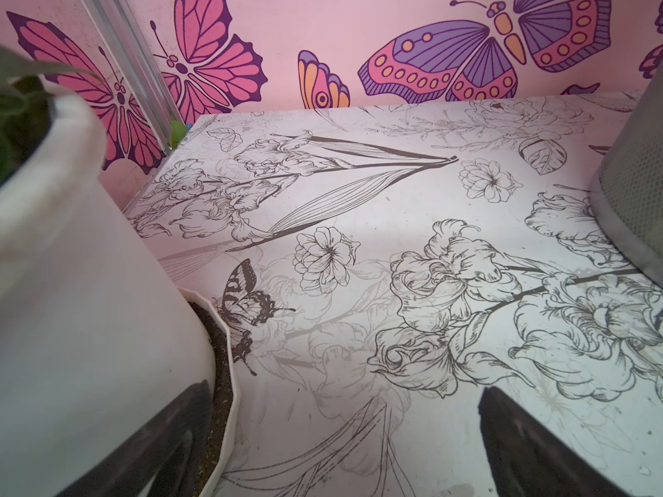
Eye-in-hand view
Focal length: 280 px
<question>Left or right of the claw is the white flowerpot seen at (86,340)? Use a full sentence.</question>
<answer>To reach the white flowerpot seen at (86,340), the hand has to go left.</answer>
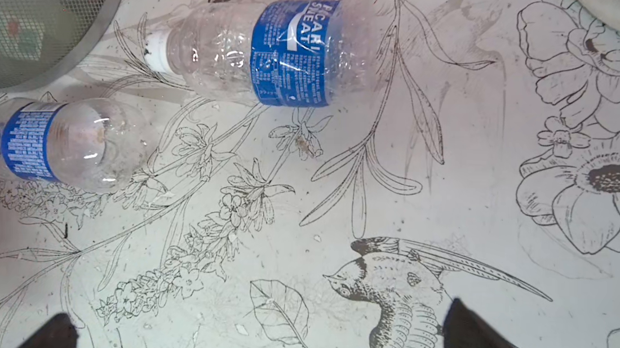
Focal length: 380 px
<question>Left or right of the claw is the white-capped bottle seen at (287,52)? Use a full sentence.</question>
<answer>To reach the white-capped bottle seen at (287,52), the hand has to go right.</answer>
